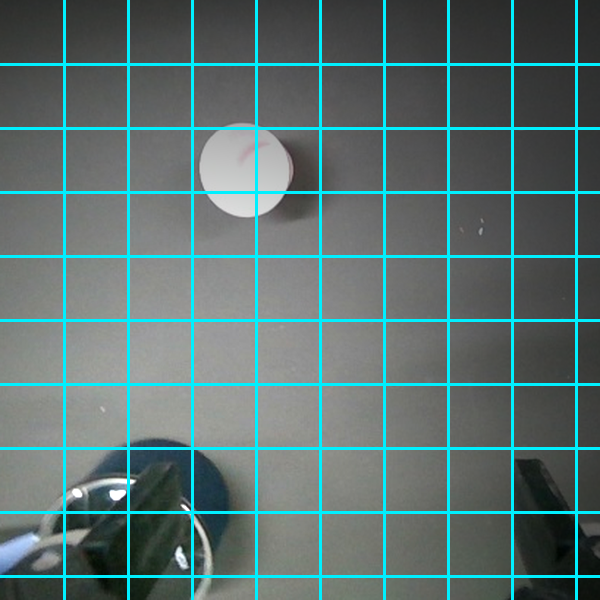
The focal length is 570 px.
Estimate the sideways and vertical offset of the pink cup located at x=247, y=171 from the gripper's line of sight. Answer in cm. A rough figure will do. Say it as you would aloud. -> eleven centimetres to the left / thirteen centimetres up
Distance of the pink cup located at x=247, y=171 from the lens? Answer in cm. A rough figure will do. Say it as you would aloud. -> forty-nine centimetres
